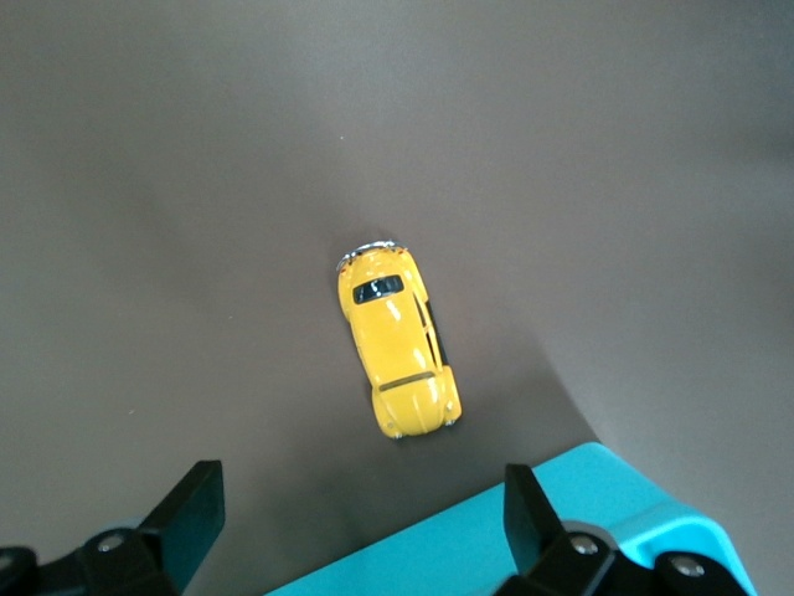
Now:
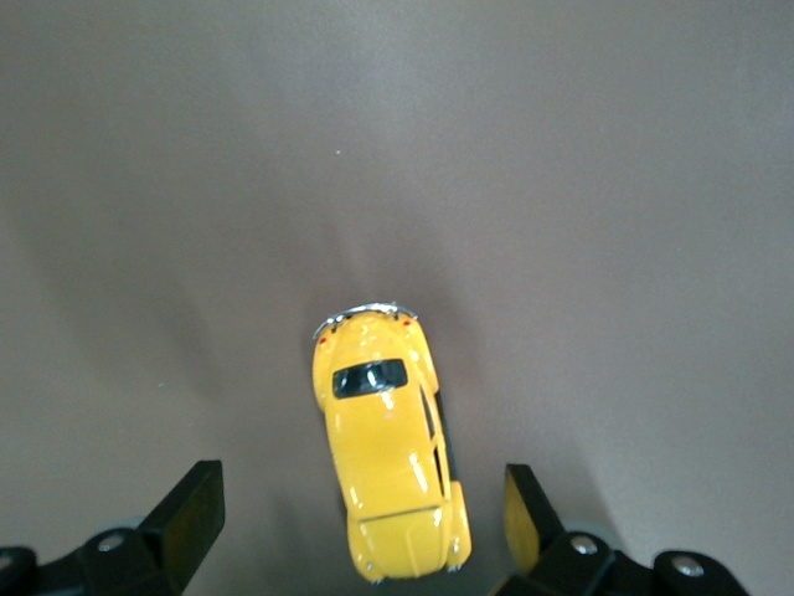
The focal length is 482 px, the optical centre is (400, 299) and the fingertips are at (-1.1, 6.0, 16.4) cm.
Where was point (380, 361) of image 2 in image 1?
[384, 277]
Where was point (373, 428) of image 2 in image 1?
[383, 322]
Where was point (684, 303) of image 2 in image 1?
[601, 223]
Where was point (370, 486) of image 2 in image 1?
[384, 362]
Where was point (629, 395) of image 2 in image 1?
[568, 293]
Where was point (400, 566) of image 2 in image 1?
[411, 423]
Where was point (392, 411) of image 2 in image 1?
[395, 309]
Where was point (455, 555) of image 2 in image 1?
[450, 412]
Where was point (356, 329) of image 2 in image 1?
[366, 260]
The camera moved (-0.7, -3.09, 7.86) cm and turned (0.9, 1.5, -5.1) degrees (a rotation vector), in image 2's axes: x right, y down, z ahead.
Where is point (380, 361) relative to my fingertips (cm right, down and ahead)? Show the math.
Same point in image 1: (384, 277)
Lens distortion: small
With the camera's turn undone = (384, 277) rotated by (-0.9, -1.5, 5.1) degrees = (373, 283)
Disparity in y = 283 - 361 = -78 px
Pixels from centre = 283 - 299 = -16 px
Depth = (focal length · move down - pixels from centre · move ahead) / disparity = (482 · (-3.09) - (-16) · 7.86) / (-78) = (-1489.38 - (-125.76)) / (-78) = -1363.62 / (-78) = 17.5 cm
Right of the camera = (x - centre x) · depth / focal length = (380 - 400) · 17.5 / 482 = -0.7 cm
Down from the camera = (y - centre y) · depth / focal length = (361 - 299) · 17.5 / 482 = 2.3 cm
From the fingertips = (right, down, depth) - fingertips = (-0.7, 2.3, 17.5) - (-1.1, 6.0, 16.4) = (0.4, -3.7, 1.1) cm
Between the fingers? no
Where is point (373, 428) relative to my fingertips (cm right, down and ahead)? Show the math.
Same point in image 1: (383, 322)
Lens distortion: small
With the camera's turn undone = (383, 322) rotated by (-0.9, -1.5, 5.1) degrees = (368, 327)
Disparity in y = 327 - 428 = -101 px
Pixels from centre = 327 - 299 = 28 px
Depth = (focal length · move down - pixels from centre · move ahead) / disparity = (482 · (-3.09) - 28 · 7.86) / (-101) = (-1489.38 - 220.08) / (-101) = -1709.46 / (-101) = 16.9 cm
Right of the camera = (x - centre x) · depth / focal length = (373 - 400) · 16.9 / 482 = -0.9 cm
Down from the camera = (y - centre y) · depth / focal length = (428 - 299) · 16.9 / 482 = 4.5 cm
From the fingertips = (right, down, depth) - fingertips = (-0.9, 4.5, 16.9) - (-1.1, 6.0, 16.4) = (0.2, -1.5, 0.5) cm
Between the fingers? maybe
